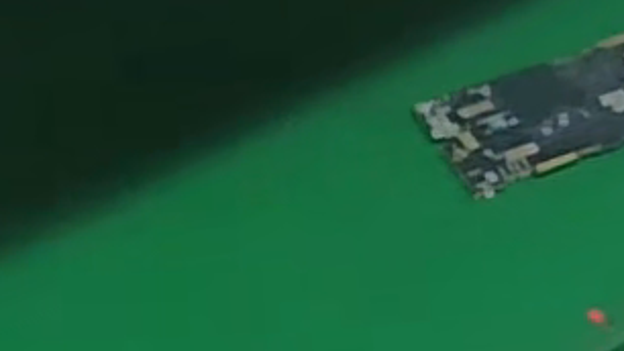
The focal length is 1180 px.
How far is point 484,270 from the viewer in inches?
12.96

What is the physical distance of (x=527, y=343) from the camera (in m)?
0.312

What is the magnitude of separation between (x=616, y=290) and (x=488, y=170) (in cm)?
5.6

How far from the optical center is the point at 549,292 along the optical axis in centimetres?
32.1

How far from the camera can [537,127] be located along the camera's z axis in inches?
14.12

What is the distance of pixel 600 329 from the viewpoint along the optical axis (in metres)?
0.306

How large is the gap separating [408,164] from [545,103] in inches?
1.98

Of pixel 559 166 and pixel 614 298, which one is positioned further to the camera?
pixel 559 166

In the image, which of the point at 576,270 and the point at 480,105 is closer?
the point at 576,270

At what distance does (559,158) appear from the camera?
0.351 m

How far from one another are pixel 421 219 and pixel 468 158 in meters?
0.026

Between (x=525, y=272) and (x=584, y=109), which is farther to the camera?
(x=584, y=109)

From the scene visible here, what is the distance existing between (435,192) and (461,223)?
0.043 feet

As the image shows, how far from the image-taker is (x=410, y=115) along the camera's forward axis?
36.7 centimetres

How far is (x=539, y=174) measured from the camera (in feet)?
1.138

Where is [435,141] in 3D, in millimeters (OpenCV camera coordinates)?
(38, -10, 357)

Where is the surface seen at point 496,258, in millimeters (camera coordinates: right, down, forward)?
(52, 23, 331)

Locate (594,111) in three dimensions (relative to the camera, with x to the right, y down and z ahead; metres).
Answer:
(0.088, -0.020, 0.362)

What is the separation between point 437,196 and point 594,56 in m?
0.082

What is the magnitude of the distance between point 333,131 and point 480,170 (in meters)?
0.049

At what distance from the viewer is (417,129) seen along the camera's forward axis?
1.188ft
